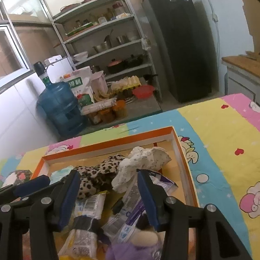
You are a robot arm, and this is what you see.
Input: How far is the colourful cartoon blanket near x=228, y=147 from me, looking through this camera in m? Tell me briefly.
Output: Estimated at 0.206 metres.
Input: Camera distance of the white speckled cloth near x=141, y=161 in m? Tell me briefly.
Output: It's about 0.165 metres away.
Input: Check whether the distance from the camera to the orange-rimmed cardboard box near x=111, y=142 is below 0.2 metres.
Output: no
